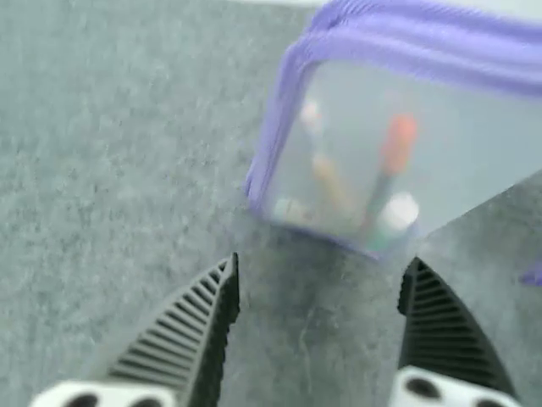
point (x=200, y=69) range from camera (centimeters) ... 37
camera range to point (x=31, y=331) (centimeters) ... 25
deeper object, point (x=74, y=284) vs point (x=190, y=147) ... point (x=190, y=147)
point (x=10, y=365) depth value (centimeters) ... 24
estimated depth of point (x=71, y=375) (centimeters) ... 25
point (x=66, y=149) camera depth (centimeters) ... 31
